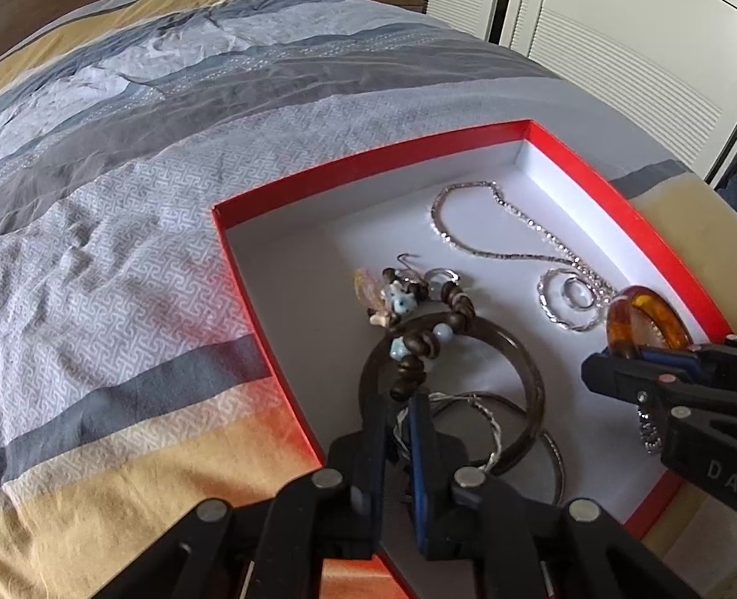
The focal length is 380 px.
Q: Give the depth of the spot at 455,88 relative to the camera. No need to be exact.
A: I'd estimate 32 cm.
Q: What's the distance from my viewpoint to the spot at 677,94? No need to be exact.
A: The spot at 677,94 sits about 62 cm away.
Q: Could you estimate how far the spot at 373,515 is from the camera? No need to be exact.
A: Roughly 7 cm.
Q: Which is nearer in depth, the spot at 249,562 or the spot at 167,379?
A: It looks like the spot at 249,562 is nearer.
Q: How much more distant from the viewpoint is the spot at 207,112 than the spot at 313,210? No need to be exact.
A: Looks like 9 cm.
